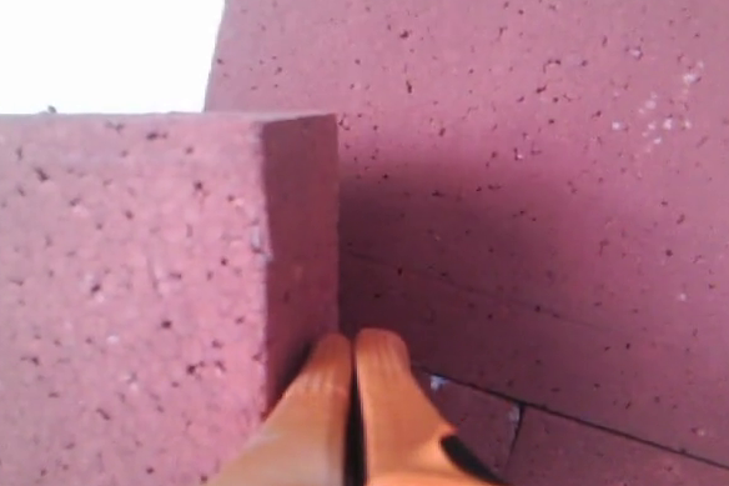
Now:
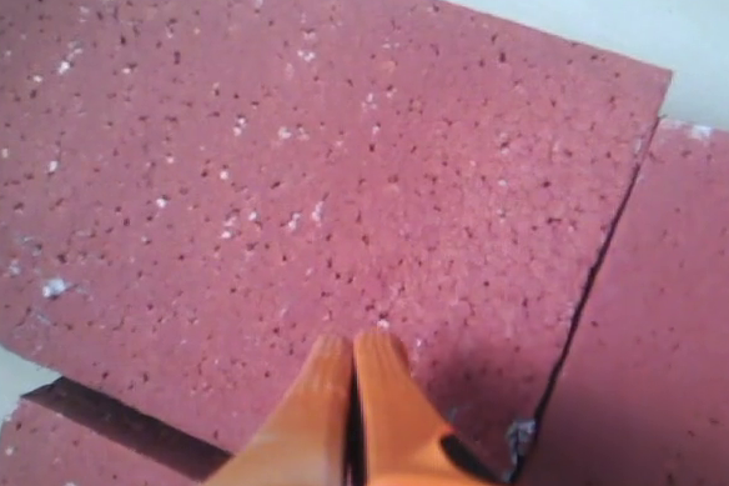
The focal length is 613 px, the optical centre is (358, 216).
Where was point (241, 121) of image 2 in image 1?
out of view
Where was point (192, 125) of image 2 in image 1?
out of view
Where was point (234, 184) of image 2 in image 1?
out of view
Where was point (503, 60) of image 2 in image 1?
out of view
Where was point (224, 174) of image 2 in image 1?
out of view
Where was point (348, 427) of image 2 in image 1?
on the gripper
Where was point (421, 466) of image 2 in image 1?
on the gripper
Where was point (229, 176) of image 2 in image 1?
out of view
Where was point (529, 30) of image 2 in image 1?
out of view
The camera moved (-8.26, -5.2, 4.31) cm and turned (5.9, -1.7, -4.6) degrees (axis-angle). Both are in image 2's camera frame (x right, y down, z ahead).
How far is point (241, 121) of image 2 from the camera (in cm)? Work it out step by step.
Same point in image 1: out of view, so can't triangulate
Depth ~ 15.3 cm
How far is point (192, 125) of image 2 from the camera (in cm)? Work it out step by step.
Same point in image 1: out of view, so can't triangulate
Depth ~ 15.4 cm
